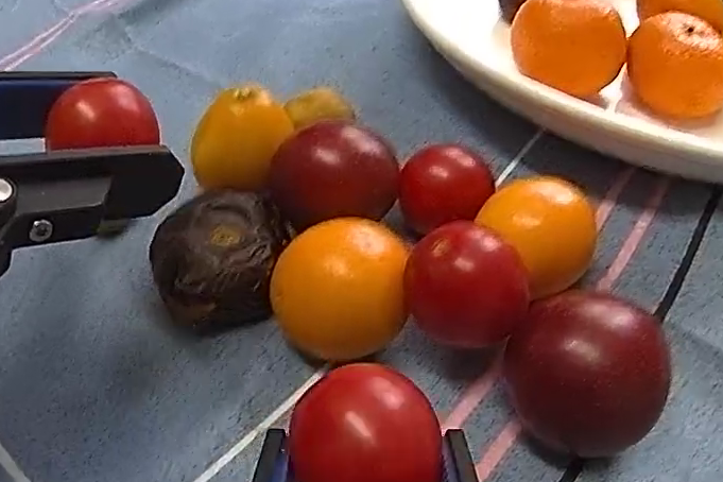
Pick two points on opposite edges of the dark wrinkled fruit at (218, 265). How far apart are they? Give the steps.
Physical size: about 4.4 cm
Edges: (218, 190), (218, 332)
Apparent size = 332 - 190 = 142 px
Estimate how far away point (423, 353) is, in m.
0.183
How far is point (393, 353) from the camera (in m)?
0.184
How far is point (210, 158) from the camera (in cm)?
20.7
